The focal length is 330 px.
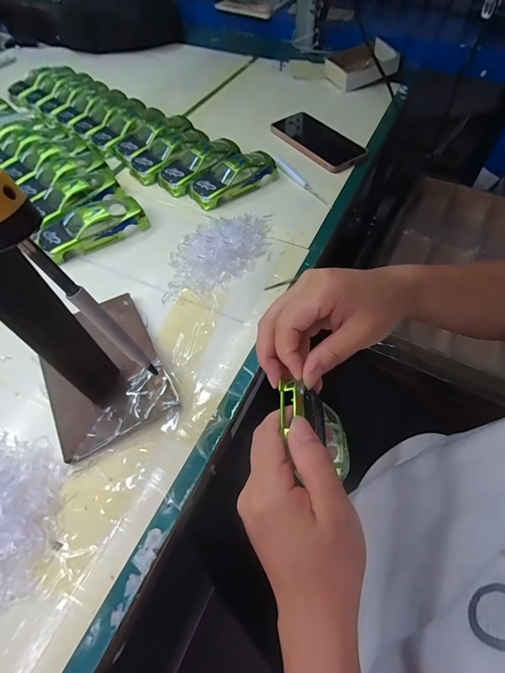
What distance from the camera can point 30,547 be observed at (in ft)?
0.81

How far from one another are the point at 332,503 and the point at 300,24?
92.1 cm

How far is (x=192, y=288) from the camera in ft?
1.26

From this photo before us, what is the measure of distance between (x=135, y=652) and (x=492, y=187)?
1334 millimetres

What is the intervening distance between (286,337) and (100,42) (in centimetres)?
94.8

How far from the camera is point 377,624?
0.27 m

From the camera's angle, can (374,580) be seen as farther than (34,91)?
No

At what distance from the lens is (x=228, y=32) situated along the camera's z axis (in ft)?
2.58

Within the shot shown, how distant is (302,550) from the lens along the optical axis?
156 millimetres

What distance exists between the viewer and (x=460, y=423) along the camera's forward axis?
1.938ft

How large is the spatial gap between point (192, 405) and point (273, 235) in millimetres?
243

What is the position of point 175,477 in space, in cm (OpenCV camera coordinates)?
(-6.3, 11.6, 27.7)

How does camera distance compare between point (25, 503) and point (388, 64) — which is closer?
point (25, 503)

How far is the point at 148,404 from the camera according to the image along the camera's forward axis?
0.993 feet

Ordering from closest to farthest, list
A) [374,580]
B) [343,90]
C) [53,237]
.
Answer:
[374,580] < [53,237] < [343,90]

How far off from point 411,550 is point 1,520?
0.33 meters

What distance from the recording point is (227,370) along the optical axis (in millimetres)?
328

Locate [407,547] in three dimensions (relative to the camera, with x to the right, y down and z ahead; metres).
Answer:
(0.142, 0.193, 0.295)

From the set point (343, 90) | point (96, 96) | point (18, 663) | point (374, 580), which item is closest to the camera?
point (18, 663)

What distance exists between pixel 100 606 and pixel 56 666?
3.5 cm

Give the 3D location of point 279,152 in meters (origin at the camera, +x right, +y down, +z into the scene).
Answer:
(0.045, -0.298, 0.541)

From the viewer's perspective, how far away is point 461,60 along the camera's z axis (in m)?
0.69

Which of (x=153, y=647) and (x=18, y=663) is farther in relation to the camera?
(x=153, y=647)
